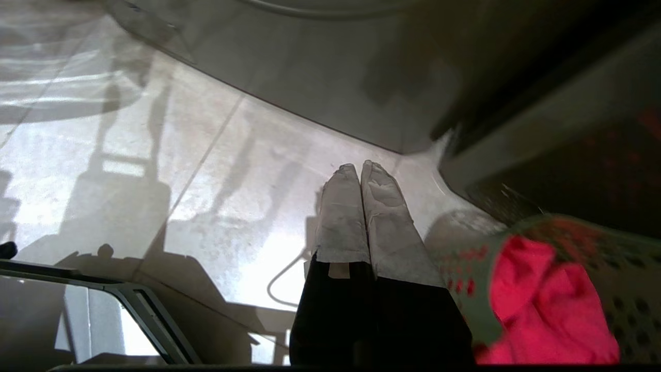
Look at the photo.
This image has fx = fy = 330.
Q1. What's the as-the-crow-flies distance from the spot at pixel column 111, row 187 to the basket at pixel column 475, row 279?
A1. 62.7 cm

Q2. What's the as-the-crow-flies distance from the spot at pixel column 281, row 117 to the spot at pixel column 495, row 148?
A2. 39.6 cm

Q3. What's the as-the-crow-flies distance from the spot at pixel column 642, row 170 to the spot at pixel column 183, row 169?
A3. 68.0 cm

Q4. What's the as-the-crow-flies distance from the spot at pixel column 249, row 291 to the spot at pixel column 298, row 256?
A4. 10.6 cm

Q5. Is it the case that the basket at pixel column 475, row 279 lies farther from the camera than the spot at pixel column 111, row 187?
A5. no

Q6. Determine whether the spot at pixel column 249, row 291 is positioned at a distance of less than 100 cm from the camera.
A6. yes

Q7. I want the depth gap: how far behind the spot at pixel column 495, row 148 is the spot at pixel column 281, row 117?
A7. 19.6 cm

